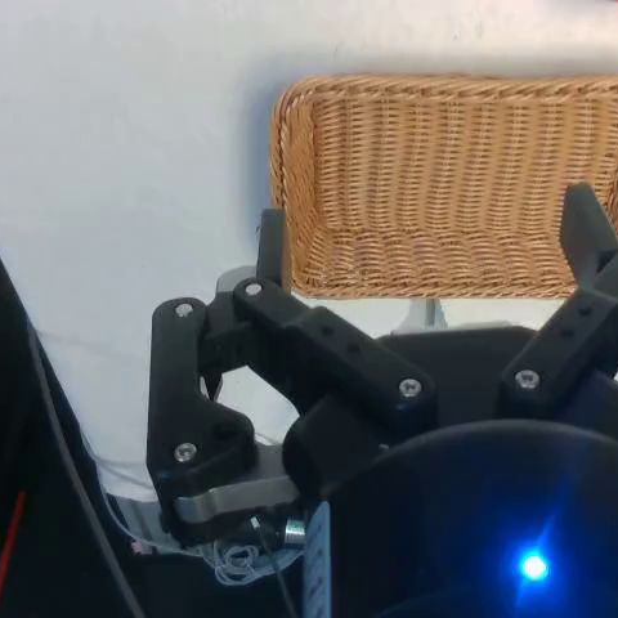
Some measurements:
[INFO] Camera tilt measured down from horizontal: 46°
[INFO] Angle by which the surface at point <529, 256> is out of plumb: 22°
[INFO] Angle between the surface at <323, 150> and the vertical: 87°
